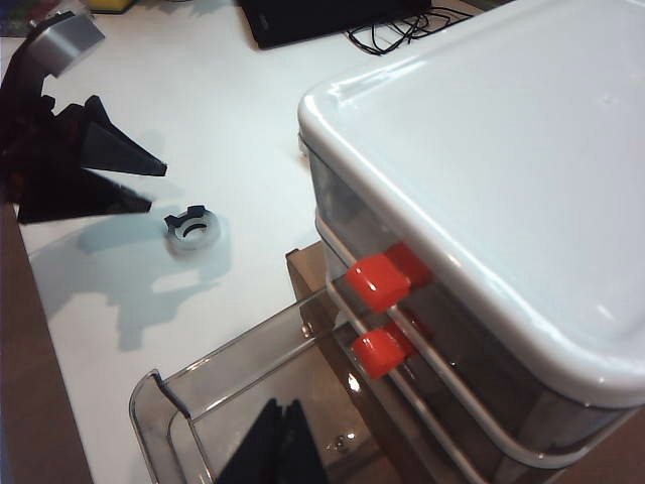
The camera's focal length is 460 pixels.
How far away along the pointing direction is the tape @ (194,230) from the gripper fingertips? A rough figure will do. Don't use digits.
thirty-three centimetres
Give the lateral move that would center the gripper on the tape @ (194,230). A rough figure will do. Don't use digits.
thirteen centimetres to the left
